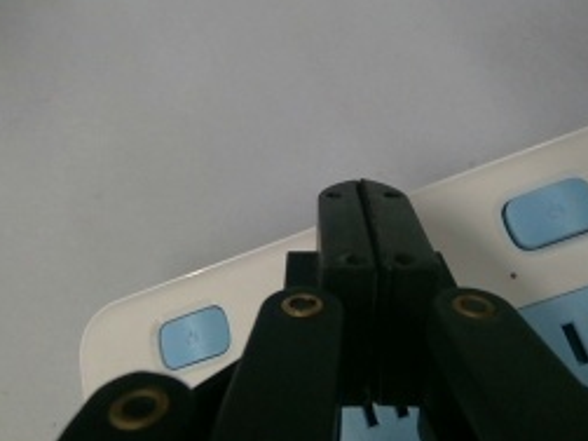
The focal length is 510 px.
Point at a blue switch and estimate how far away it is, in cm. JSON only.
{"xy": [556, 212], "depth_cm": 10.4}
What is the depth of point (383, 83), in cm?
15.7
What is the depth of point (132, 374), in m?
0.061
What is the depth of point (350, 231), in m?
0.085
